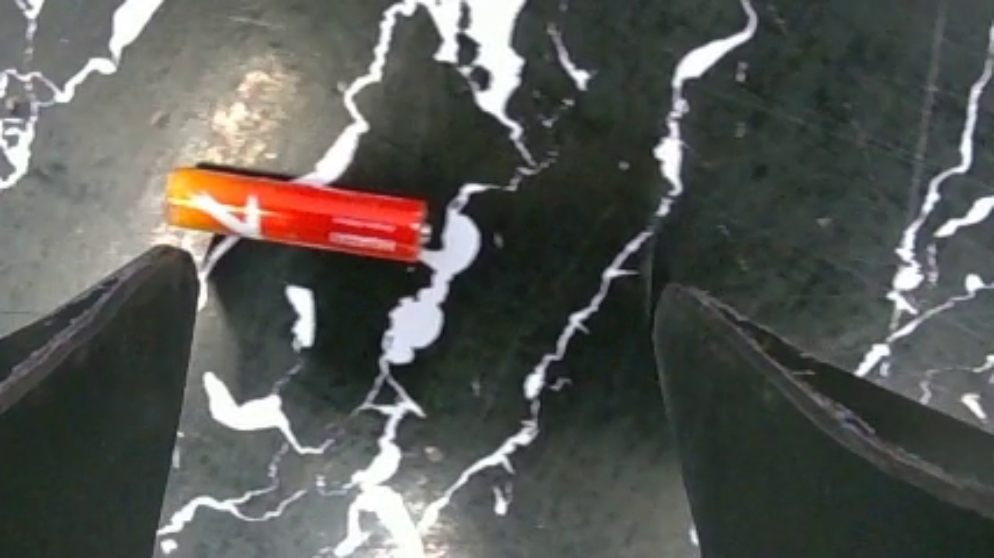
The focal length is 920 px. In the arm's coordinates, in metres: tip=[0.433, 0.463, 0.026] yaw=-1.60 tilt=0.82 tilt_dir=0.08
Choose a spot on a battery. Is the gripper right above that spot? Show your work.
Battery: pixel (252, 208)
Spot straight below the gripper: (426, 305)
Offset right in the image ≈ -0.027 m
Offset up in the image ≈ 0.018 m
Image right, in the arm's axes = (cos(yaw), sin(yaw)) = (cos(-1.60), sin(-1.60)) = (-0.029, -1.000)
Image up, in the arm's axes = (-sin(yaw), cos(yaw)) = (1.000, -0.029)
Move = offset right × image right + offset up × image up = -0.027 × (-0.029, -1.000) + 0.018 × (1.000, -0.029) = (0.019, 0.026) m
Target = tip + move = (0.433, 0.463) + (0.019, 0.026) = (0.452, 0.489) m
Distance to move = √(0.019² + 0.026²) = 0.032 m
Lined up (within 0.02 m)? 0.032 ≥ 0.02, so no
